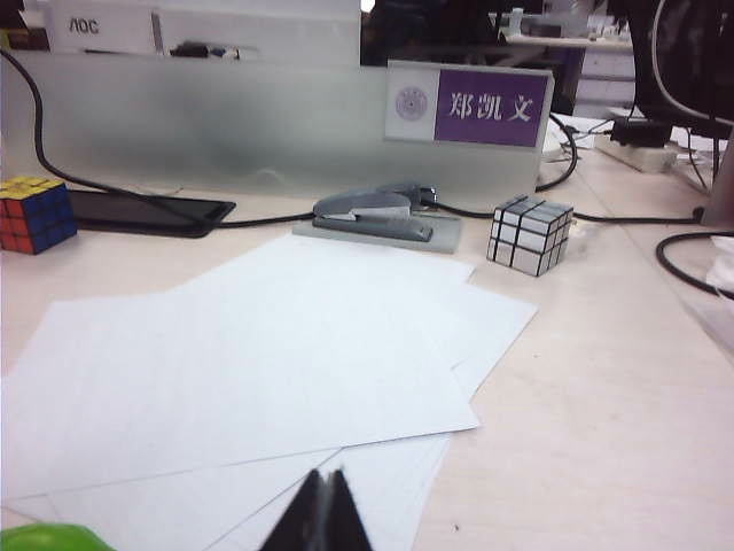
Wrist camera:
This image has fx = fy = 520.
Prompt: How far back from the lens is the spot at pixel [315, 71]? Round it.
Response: I'd estimate 61 centimeters.

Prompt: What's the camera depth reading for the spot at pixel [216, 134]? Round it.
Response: Depth: 67 centimeters.

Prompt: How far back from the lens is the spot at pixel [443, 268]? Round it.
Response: About 52 centimeters from the camera.

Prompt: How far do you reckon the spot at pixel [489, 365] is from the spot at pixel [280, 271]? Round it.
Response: About 22 centimeters.

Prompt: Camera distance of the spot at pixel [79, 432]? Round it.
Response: About 31 centimeters from the camera.

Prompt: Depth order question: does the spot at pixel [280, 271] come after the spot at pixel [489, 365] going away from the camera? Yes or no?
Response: Yes.

